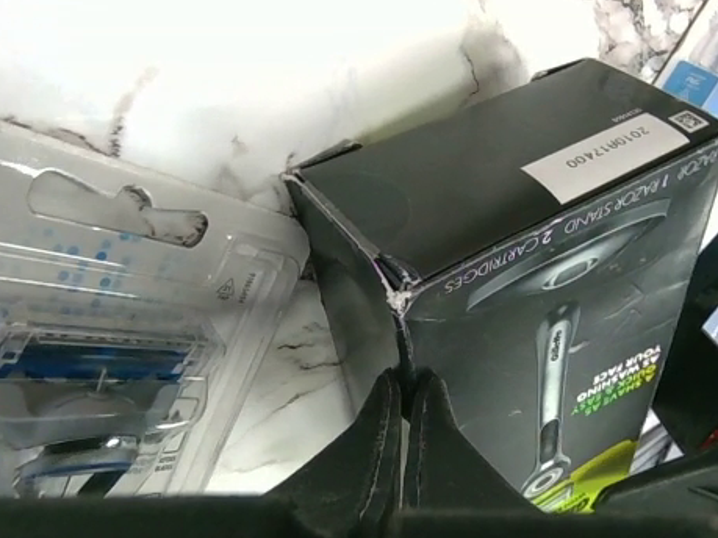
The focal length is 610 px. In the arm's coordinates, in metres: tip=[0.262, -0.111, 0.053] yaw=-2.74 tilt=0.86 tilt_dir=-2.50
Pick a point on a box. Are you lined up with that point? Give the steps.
Box: at (504, 249)
Spot straight below the gripper: (350, 349)
Gap right in the picture ~ 0.015 m
Gap up in the picture ~ 0.038 m
Picture right, in the arm's axes = (cos(yaw), sin(yaw)) = (cos(-2.74), sin(-2.74)) = (-0.920, -0.391)
Picture up, in the arm's axes = (-sin(yaw), cos(yaw)) = (0.391, -0.920)
Move = gap right * picture right + gap up * picture up = 0.015 * (-0.920, -0.391) + 0.038 * (0.391, -0.920) = (0.001, -0.041) m
Target = tip + move = (0.262, -0.111) + (0.001, -0.041) = (0.263, -0.152) m
Distance to move = sqrt(0.001**2 + (-0.041)**2) = 0.041 m
Lined up (within 0.02 m)? 0.041 >= 0.02, so no
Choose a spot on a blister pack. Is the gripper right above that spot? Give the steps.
Blister pack: at (111, 293)
Spot straight below the gripper: (350, 349)
Gap right in the picture ~ -0.043 m
Gap up in the picture ~ 0.034 m
Picture right, in the arm's axes = (cos(yaw), sin(yaw)) = (cos(-2.74), sin(-2.74)) = (-0.920, -0.391)
Picture up, in the arm's axes = (-sin(yaw), cos(yaw)) = (0.391, -0.920)
Move = gap right * picture right + gap up * picture up = -0.043 * (-0.920, -0.391) + 0.034 * (0.391, -0.920) = (0.053, -0.014) m
Target = tip + move = (0.262, -0.111) + (0.053, -0.014) = (0.315, -0.125) m
Distance to move = sqrt(0.053**2 + (-0.014)**2) = 0.055 m
Lined up (within 0.02 m)? 0.055 >= 0.02, so no
